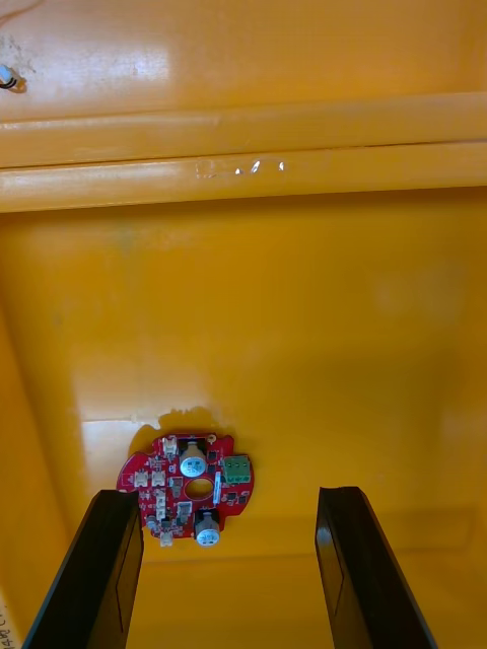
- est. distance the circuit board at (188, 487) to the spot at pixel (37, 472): 0.099 meters
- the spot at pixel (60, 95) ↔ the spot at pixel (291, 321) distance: 0.164 meters
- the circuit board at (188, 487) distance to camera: 0.265 meters
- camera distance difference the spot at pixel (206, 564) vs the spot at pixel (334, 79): 0.114 meters
